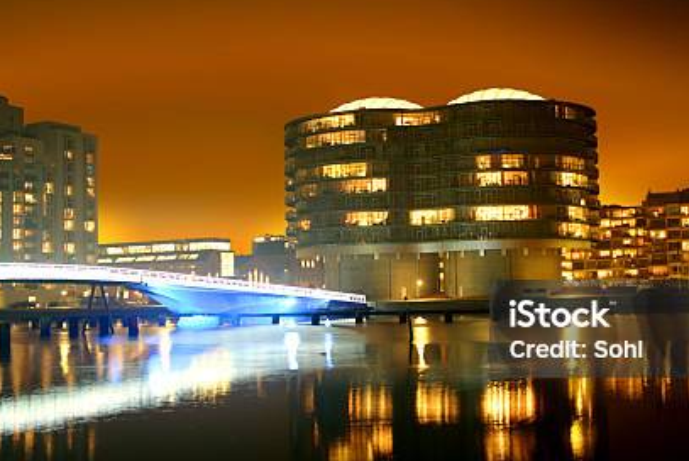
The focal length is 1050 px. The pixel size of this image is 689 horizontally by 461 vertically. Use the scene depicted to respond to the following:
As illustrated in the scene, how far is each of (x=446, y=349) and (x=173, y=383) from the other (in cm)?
2302

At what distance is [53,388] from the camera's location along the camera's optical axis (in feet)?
161

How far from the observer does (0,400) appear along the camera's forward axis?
45.2 metres

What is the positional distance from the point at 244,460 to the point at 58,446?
641 cm

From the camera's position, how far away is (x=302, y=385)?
153ft

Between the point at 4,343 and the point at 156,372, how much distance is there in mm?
23075

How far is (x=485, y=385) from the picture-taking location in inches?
1725

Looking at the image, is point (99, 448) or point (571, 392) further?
point (571, 392)

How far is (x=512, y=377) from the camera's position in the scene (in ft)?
156

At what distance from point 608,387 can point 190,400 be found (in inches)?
659

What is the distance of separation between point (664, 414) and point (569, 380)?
1125 cm

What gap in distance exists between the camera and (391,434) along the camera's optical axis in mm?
31309

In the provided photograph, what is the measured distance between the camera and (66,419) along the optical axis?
3719 centimetres

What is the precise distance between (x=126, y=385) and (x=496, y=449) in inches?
991

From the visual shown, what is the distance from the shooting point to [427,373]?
5021 cm

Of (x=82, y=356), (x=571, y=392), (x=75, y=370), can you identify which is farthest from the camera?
(x=82, y=356)

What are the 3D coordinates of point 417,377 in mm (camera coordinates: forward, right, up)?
(48764, 3374, -6776)

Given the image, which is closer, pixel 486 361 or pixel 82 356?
pixel 486 361

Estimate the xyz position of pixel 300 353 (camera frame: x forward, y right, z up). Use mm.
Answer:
(68302, -2822, -7911)

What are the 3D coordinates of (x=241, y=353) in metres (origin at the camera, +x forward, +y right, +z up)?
(70.06, -6.79, -8.09)

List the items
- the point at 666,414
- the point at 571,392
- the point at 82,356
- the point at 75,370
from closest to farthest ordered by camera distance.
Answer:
the point at 666,414
the point at 571,392
the point at 75,370
the point at 82,356

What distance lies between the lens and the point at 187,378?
51627 mm

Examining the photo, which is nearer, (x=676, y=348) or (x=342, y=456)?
(x=342, y=456)
